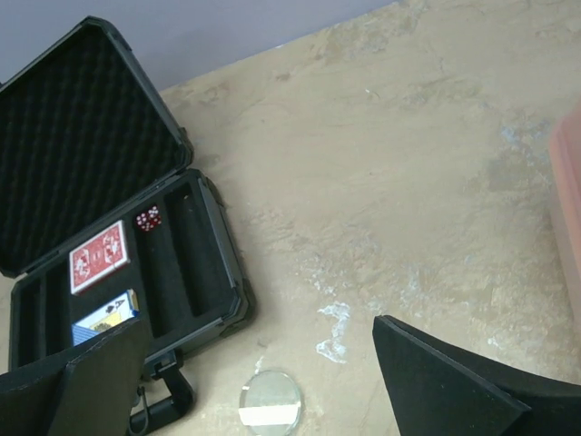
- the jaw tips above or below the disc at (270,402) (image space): above
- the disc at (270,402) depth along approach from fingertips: 8.6 cm
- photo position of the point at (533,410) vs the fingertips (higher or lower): lower
